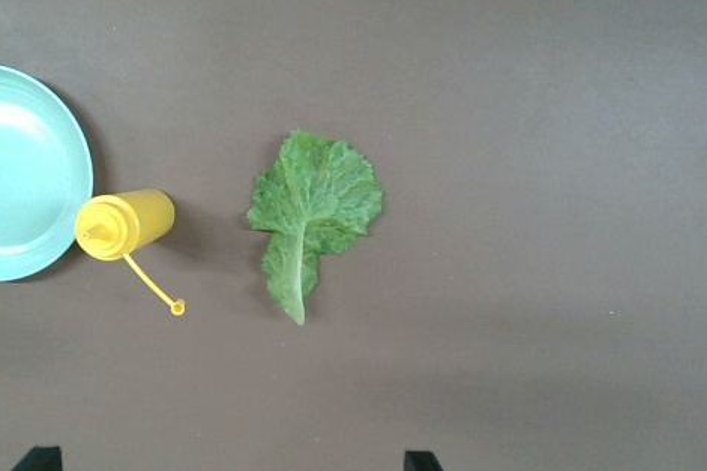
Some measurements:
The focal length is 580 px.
[request] Swiping on a touchscreen showing this image from the yellow squeeze bottle at [117, 224] straight over to the leaf, would the swipe go right or left?
[reply] right
[request] To slide the leaf toward the yellow squeeze bottle at [117, 224], which way do I push it, left or right, from the camera's view?
[reply] left
